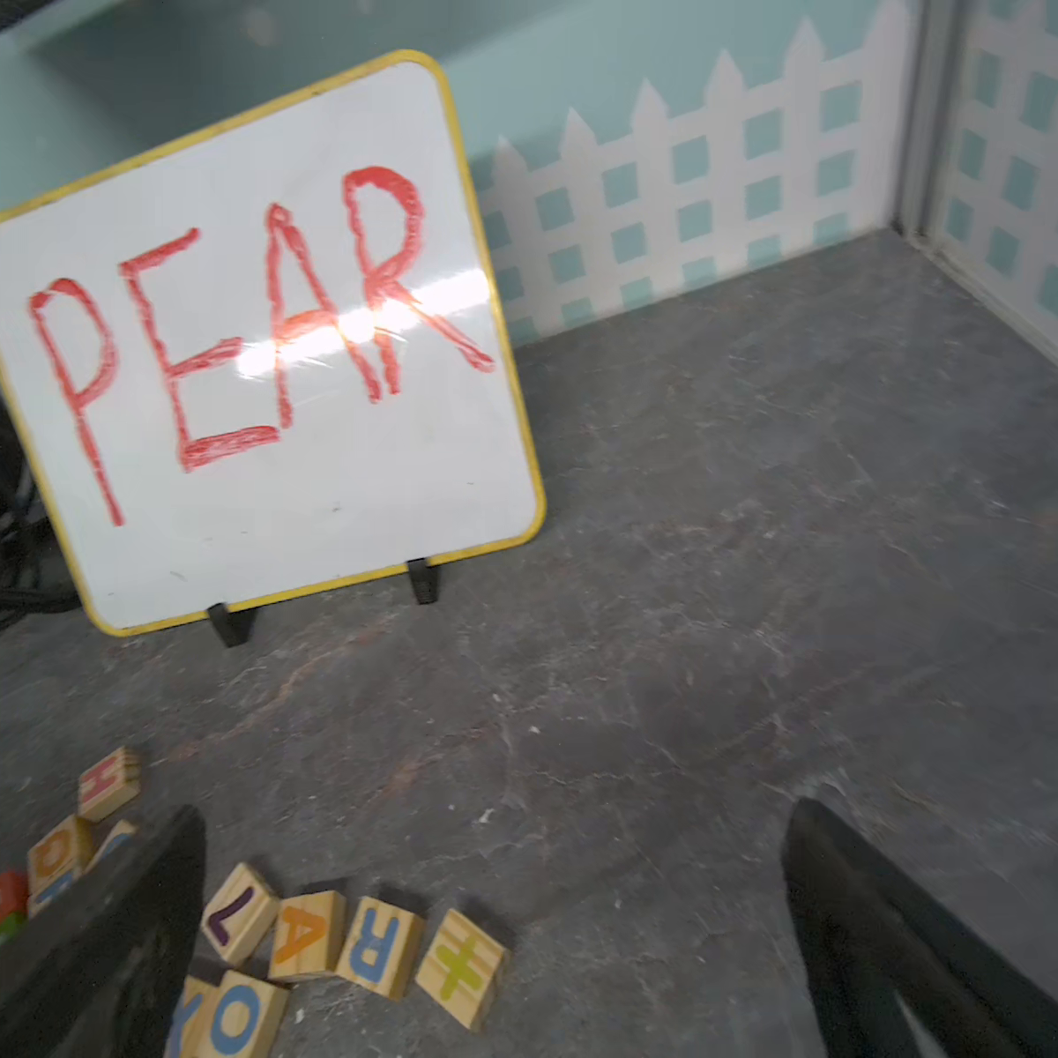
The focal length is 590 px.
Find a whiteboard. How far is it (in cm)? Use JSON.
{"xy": [253, 457], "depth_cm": 40.2}
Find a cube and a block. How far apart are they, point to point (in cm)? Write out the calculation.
Cube: pixel (311, 916), depth: about 28.5 cm
Block: pixel (376, 960), depth: about 26.3 cm
Offset across the image: about 3.6 cm
Depth offset = 28.5 - 26.3 = 2.2 cm
Straight-line distance = sqrt(offset across the image^2 + depth offset^2) = sqrt(3.6^2 + 2.2^2) = 4.2 cm
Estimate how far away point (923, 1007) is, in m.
0.064
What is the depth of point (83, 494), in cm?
42.4
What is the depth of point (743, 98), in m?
0.485
